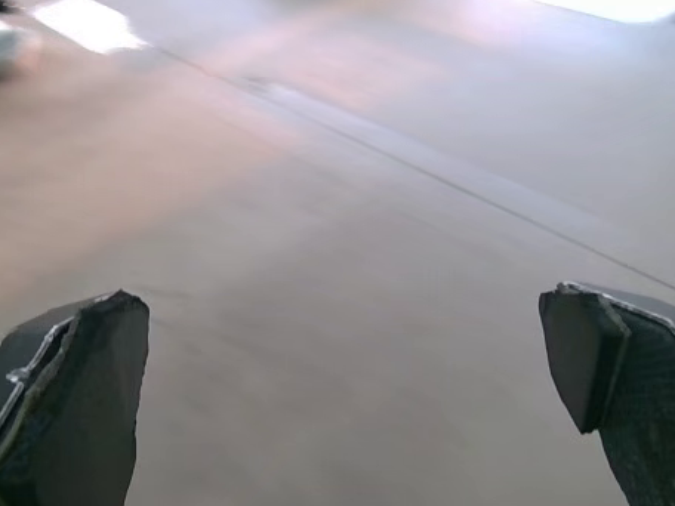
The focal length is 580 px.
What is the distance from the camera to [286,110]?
14.40 inches

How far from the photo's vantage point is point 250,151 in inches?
13.23

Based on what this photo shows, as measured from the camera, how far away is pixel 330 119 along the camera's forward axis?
0.353 meters

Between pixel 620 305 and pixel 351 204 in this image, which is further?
pixel 351 204

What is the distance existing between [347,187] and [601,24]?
244 mm

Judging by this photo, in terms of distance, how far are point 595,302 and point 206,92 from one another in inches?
13.79

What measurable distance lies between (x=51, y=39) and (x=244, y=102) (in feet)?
0.770

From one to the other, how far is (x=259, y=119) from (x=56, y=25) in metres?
0.281

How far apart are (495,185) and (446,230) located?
41mm

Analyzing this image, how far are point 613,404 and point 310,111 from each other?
11.86 inches

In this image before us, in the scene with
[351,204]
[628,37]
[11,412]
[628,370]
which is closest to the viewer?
[11,412]

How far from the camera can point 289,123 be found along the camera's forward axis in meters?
0.354

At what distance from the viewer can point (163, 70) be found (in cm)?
42.2

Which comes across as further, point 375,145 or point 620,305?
point 375,145

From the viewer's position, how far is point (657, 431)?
7.6 cm

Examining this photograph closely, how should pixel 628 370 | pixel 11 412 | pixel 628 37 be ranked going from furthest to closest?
pixel 628 37
pixel 628 370
pixel 11 412

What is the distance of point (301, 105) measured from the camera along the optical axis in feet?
1.204

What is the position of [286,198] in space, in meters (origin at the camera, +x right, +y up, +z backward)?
(-0.027, 0.028, -0.301)

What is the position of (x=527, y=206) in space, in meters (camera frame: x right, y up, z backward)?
(0.089, 0.022, -0.280)

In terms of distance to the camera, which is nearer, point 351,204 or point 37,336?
point 37,336

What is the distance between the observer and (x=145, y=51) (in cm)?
45.1

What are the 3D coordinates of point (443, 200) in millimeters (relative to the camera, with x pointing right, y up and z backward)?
(51, 26, -289)

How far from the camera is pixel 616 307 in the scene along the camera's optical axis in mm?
85
